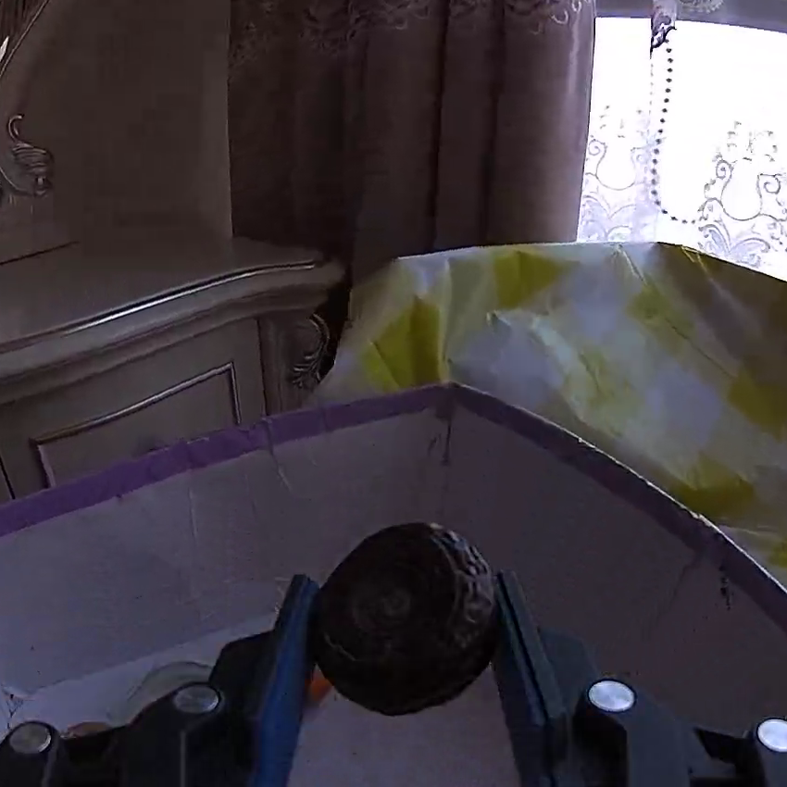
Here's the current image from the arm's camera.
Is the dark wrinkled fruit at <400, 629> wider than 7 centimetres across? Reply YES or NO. NO.
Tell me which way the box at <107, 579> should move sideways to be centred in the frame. right
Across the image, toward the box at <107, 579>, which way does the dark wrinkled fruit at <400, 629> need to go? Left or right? left
